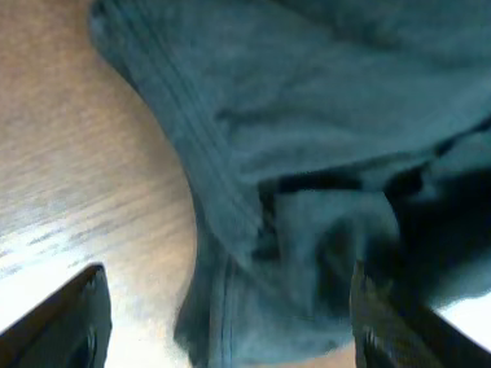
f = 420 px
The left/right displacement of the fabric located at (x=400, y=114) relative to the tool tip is 0.077 m to the right.
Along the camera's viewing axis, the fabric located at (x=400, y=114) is 0.193 m out.
